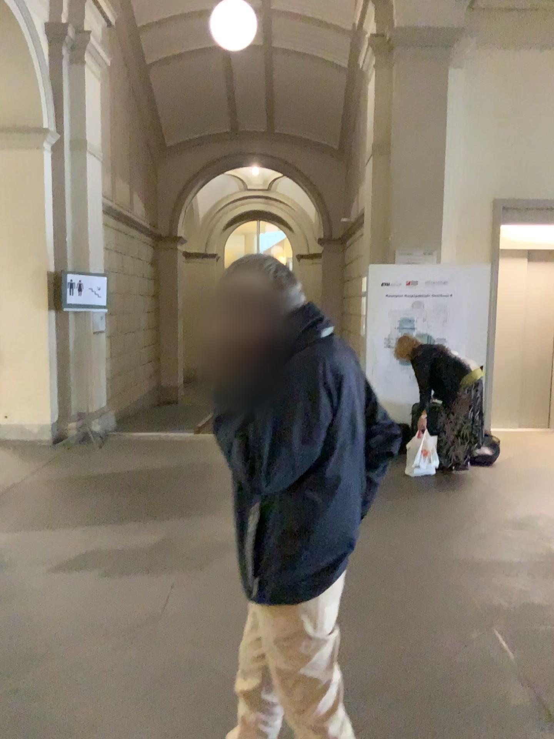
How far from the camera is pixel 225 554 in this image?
12.2 ft

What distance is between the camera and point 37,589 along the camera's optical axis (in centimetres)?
327

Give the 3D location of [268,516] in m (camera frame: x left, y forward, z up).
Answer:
(0.02, 1.47, -0.36)

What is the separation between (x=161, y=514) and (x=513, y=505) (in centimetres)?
268

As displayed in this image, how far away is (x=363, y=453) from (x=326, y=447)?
0.20 meters

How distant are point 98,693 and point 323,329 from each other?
5.95ft

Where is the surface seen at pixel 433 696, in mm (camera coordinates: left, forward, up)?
(-608, 2416, -1290)

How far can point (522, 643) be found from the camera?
2785 mm

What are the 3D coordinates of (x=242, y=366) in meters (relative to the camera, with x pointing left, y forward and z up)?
(0.09, 1.49, 0.00)

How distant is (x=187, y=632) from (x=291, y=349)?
6.26ft

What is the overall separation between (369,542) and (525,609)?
1117 millimetres

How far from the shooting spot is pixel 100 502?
4633mm

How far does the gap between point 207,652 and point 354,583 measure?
1.01 m

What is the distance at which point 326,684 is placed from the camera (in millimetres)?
1535

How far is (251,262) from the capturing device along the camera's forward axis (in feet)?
4.93

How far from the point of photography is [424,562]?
367cm

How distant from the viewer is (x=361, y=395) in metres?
1.50

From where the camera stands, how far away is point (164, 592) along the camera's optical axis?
3.24 metres
